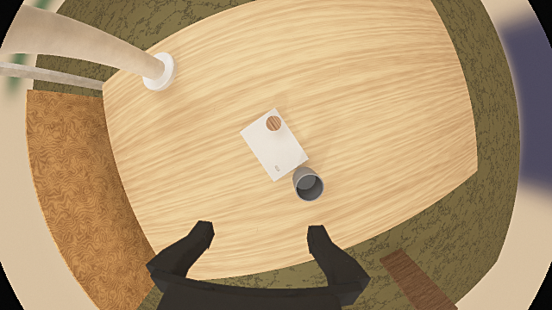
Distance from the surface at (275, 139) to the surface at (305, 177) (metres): 0.10
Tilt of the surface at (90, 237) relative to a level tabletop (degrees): 90
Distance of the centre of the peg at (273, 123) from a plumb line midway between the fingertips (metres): 0.08
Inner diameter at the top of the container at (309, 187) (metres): 0.05
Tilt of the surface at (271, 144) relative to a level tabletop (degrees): 0
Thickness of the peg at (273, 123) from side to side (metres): 0.03
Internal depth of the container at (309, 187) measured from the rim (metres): 0.06
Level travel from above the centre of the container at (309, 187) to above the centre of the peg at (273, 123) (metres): 0.12
